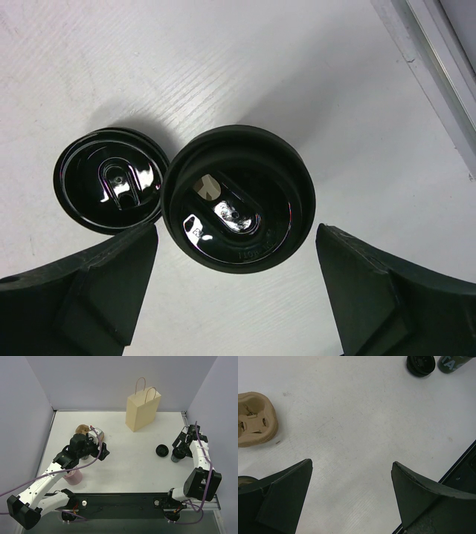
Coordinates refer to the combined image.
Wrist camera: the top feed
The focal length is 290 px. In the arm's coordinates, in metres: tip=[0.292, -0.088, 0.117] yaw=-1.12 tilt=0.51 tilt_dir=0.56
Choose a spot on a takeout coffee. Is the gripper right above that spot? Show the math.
Takeout coffee: at (238, 198)
Going straight down, the gripper lands at: (232, 204)
Error right in the picture ~ 0.004 m
Error up in the picture ~ 0.004 m
Picture right, in the arm's axes = (cos(yaw), sin(yaw)) = (cos(-1.12), sin(-1.12)) = (0.436, -0.900)
Picture up, in the arm's axes = (-sin(yaw), cos(yaw)) = (0.900, 0.436)
Move = error right * picture right + error up * picture up = 0.004 * (0.436, -0.900) + 0.004 * (0.900, 0.436) = (0.005, -0.002) m
Target = tip + move = (0.292, -0.088) + (0.005, -0.002) = (0.297, -0.090) m
Distance to move = sqrt(0.005**2 + (-0.002)**2) = 0.005 m
Lined up (within 0.02 m)? 0.005 < 0.02, so yes
